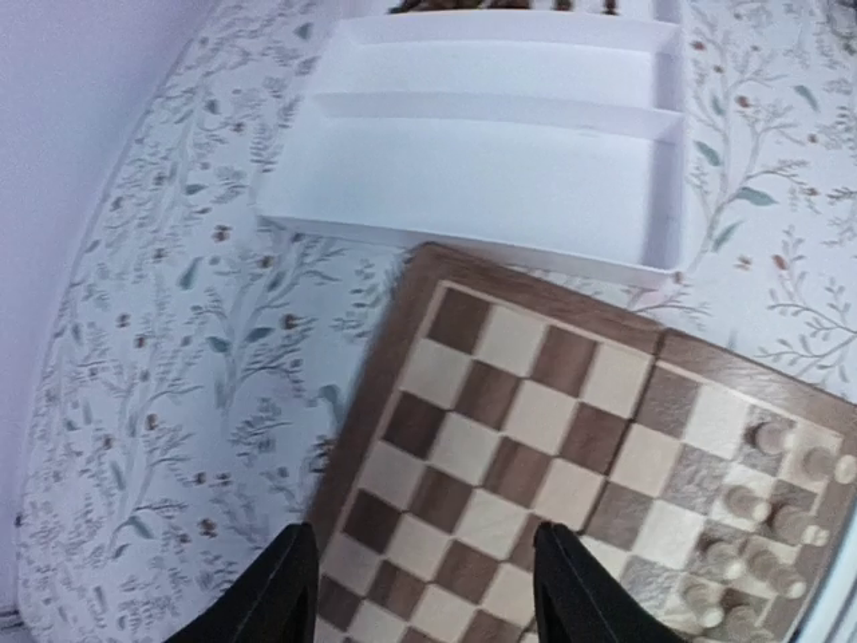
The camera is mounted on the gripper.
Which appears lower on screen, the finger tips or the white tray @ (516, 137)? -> the finger tips
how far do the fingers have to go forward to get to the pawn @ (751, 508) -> 5.5 centimetres
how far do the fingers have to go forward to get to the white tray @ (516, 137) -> 24.4 centimetres
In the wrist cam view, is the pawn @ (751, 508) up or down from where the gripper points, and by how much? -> 7.6 centimetres down
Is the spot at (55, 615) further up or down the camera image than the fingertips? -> down
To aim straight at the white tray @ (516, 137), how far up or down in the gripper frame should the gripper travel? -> 7.2 centimetres up
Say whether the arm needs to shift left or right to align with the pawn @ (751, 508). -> right
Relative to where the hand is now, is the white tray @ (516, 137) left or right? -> right
